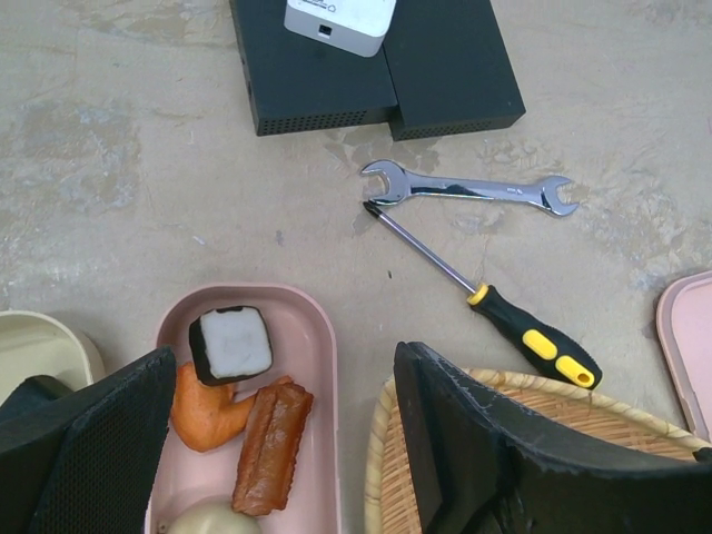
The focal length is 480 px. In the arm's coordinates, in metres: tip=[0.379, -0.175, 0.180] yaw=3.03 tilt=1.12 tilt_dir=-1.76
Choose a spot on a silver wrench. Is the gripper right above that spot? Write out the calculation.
Silver wrench: pixel (407, 184)
Spot straight below the gripper: (264, 377)
Offset right in the image ≈ 0.099 m
Offset up in the image ≈ 0.137 m
Image right, in the arm's axes = (cos(yaw), sin(yaw)) = (cos(3.03), sin(3.03)) = (-0.994, 0.111)
Image up, in the arm's axes = (-sin(yaw), cos(yaw)) = (-0.111, -0.994)
Move = offset right × image right + offset up × image up = 0.099 × (-0.994, 0.111) + 0.137 × (-0.111, -0.994) = (-0.114, -0.125) m
Target = tip + move = (0.379, -0.175) + (-0.114, -0.125) = (0.265, -0.300) m
Distance to move = √((-0.114)² + (-0.125)²) = 0.169 m
Lined up (within 0.02 m)? 0.169 ≥ 0.02, so no
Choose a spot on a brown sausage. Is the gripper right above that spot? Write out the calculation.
Brown sausage: pixel (283, 399)
Spot straight below the gripper: (264, 377)
Offset right in the image ≈ 0.011 m
Offset up in the image ≈ -0.014 m
Image right, in the arm's axes = (cos(yaw), sin(yaw)) = (cos(3.03), sin(3.03)) = (-0.994, 0.111)
Image up, in the arm's axes = (-sin(yaw), cos(yaw)) = (-0.111, -0.994)
Move = offset right × image right + offset up × image up = 0.011 × (-0.994, 0.111) + (-0.014) × (-0.111, -0.994) = (-0.009, 0.015) m
Target = tip + move = (0.379, -0.175) + (-0.009, 0.015) = (0.370, -0.160) m
Distance to move = √((-0.009)² + 0.015²) = 0.017 m
Lined up (within 0.02 m)? 0.017 < 0.02, so yes
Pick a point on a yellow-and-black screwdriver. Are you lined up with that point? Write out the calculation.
Yellow-and-black screwdriver: pixel (552, 350)
Spot straight below the gripper: (264, 377)
Offset right in the image ≈ 0.188 m
Offset up in the image ≈ 0.017 m
Image right, in the arm's axes = (cos(yaw), sin(yaw)) = (cos(3.03), sin(3.03)) = (-0.994, 0.111)
Image up, in the arm's axes = (-sin(yaw), cos(yaw)) = (-0.111, -0.994)
Move = offset right × image right + offset up × image up = 0.188 × (-0.994, 0.111) + 0.017 × (-0.111, -0.994) = (-0.189, 0.004) m
Target = tip + move = (0.379, -0.175) + (-0.189, 0.004) = (0.190, -0.171) m
Distance to move = √((-0.189)² + 0.004²) = 0.189 m
Lined up (within 0.02 m)? 0.189 ≥ 0.02, so no
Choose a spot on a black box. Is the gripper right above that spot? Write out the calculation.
Black box: pixel (444, 45)
Spot straight below the gripper: (264, 377)
Offset right in the image ≈ 0.125 m
Offset up in the image ≈ 0.240 m
Image right, in the arm's axes = (cos(yaw), sin(yaw)) = (cos(3.03), sin(3.03)) = (-0.994, 0.111)
Image up, in the arm's axes = (-sin(yaw), cos(yaw)) = (-0.111, -0.994)
Move = offset right × image right + offset up × image up = 0.125 × (-0.994, 0.111) + 0.240 × (-0.111, -0.994) = (-0.151, -0.225) m
Target = tip + move = (0.379, -0.175) + (-0.151, -0.225) = (0.228, -0.400) m
Distance to move = √((-0.151)² + (-0.225)²) = 0.271 m
Lined up (within 0.02 m)? 0.271 ≥ 0.02, so no
